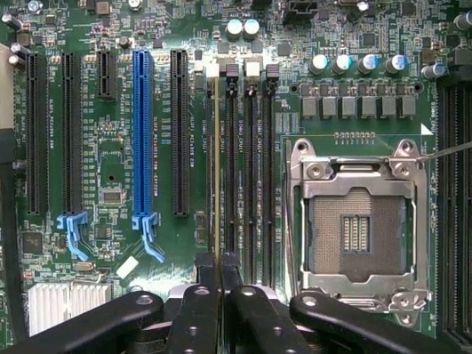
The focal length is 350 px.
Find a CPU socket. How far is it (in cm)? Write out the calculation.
Position in the image: (358, 232)
Edges: (300, 233), (426, 231)
Size in the image = sqrt((426 - 300)**2 + (233 - 231)**2) = 126 px
True size ~ 6.8 cm
Depth = focal length * true size / size in the image = 350 * 6.8 / 126 = 18.9 cm
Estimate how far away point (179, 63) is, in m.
0.191
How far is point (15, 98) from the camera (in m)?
0.202
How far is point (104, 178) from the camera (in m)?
0.200
